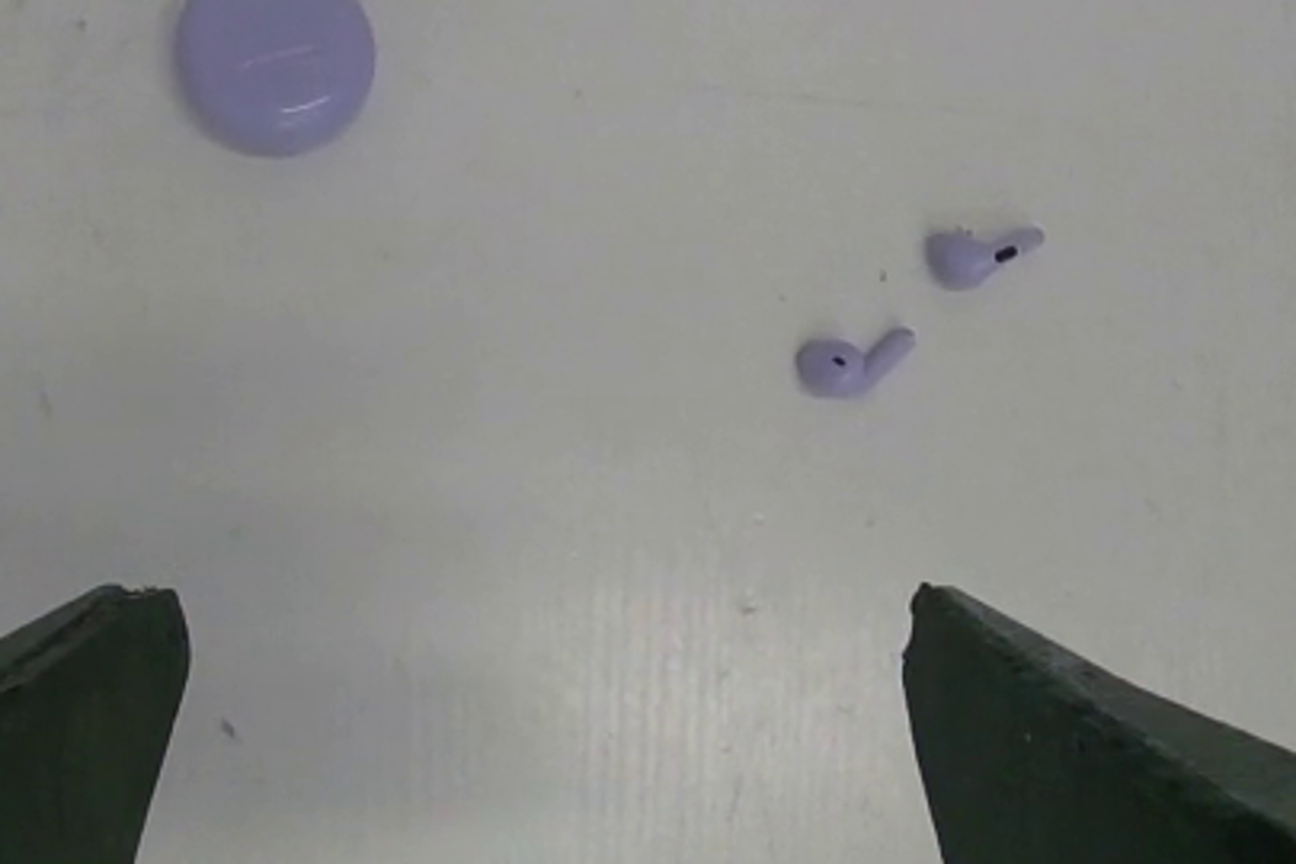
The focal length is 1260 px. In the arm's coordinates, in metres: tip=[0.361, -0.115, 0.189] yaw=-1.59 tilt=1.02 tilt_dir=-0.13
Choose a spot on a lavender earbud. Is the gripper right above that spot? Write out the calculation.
Lavender earbud: at (833, 369)
Spot straight below the gripper: (422, 622)
Offset right in the image ≈ 0.106 m
Offset up in the image ≈ 0.067 m
Image right, in the arm's axes = (cos(yaw), sin(yaw)) = (cos(-1.59), sin(-1.59)) = (-0.019, -1.000)
Image up, in the arm's axes = (-sin(yaw), cos(yaw)) = (1.000, -0.019)
Move = offset right × image right + offset up × image up = 0.106 × (-0.019, -1.000) + 0.067 × (1.000, -0.019) = (0.065, -0.107) m
Goal = tip + move = (0.361, -0.115) + (0.065, -0.107) = (0.426, -0.222) m
Length of the move = √(0.065² + (-0.107)²) = 0.125 m
Lined up (within 0.02 m)? 0.125 ≥ 0.02, so no
